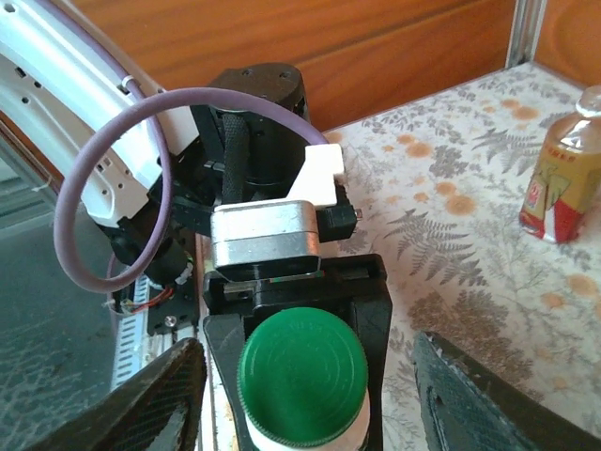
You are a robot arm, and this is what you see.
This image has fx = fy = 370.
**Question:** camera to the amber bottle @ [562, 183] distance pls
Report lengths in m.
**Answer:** Depth: 0.384 metres.

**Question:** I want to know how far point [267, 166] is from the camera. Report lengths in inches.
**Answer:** About 8.8 inches from the camera.

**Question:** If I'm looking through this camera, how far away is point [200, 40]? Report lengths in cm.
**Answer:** About 62.6 centimetres.

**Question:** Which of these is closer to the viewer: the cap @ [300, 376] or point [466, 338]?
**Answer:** The cap @ [300, 376], by the look of it.

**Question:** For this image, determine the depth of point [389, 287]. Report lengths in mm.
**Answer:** It's 459 millimetres away.

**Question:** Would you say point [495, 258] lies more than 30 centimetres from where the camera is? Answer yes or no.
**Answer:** yes

